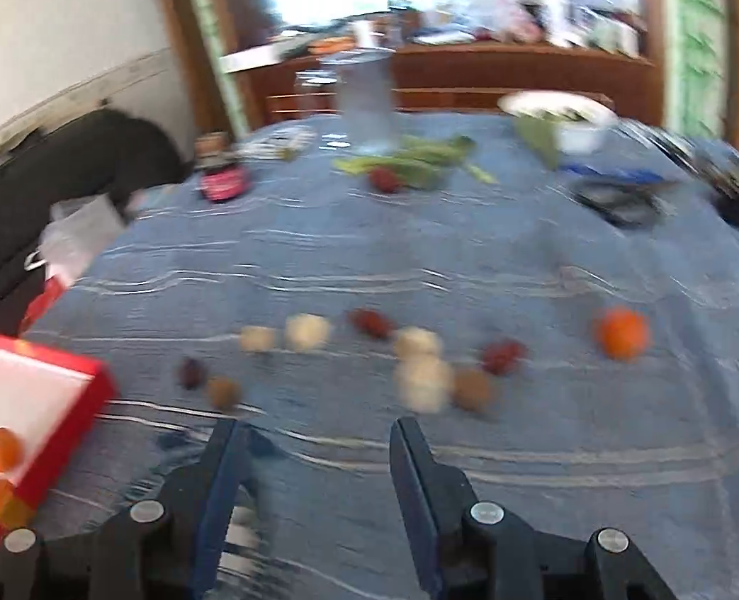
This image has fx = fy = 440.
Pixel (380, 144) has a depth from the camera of 540 mm.
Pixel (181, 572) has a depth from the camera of 59 mm.
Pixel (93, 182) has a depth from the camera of 1101 mm.
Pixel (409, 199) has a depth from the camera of 462 mm.
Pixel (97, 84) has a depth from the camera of 1236 mm.
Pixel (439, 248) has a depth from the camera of 380 mm.
